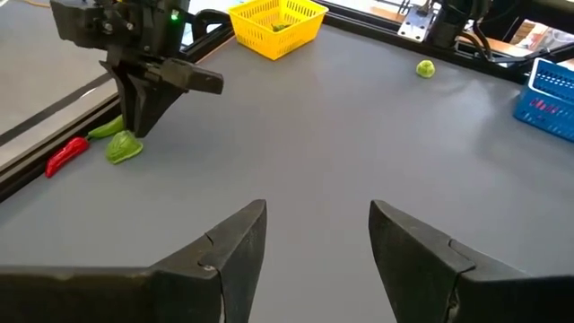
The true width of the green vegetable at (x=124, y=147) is 3.8 cm.
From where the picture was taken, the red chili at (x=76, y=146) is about 32.0 cm away.
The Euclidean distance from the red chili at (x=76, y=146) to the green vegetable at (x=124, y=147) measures 5.1 cm.
